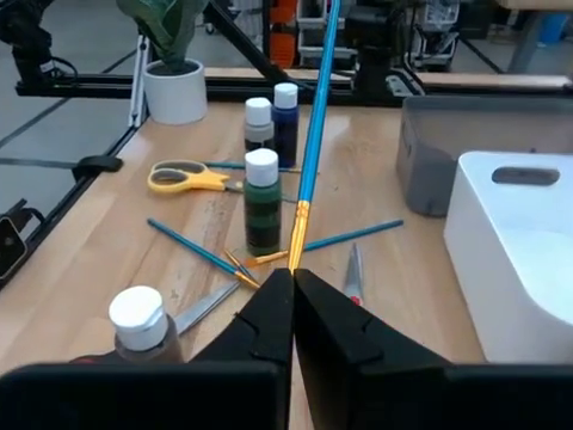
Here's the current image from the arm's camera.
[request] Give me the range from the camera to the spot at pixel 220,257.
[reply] 14.2 in
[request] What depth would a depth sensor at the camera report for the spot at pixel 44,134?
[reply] 93.4 in
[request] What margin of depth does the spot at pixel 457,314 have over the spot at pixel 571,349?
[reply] 3.8 in
